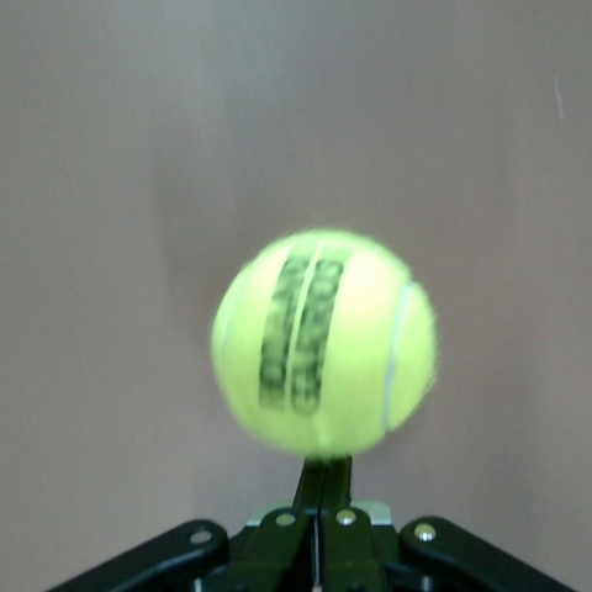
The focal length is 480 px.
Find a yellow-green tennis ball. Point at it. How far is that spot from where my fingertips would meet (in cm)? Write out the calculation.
Where the fingertips would meet: at (329, 482), depth ≈ 16.4 cm
Yellow-green tennis ball: at (326, 348), depth ≈ 12.3 cm
Ahead = object depth - fingertip depth = 12.3 - 16.4 = -4.1 cm
Right of the fingertips ≈ 0.2 cm
Down from the fingertips ≈ -5.0 cm
Distance = sqrt(ahead^2 + right^2 + down^2) = sqrt((-4.1)^2 + 0.2^2 + (-5.0)^2) = 6.5 cm
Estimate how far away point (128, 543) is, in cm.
18.5
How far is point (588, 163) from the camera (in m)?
0.183
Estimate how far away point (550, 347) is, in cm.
19.1
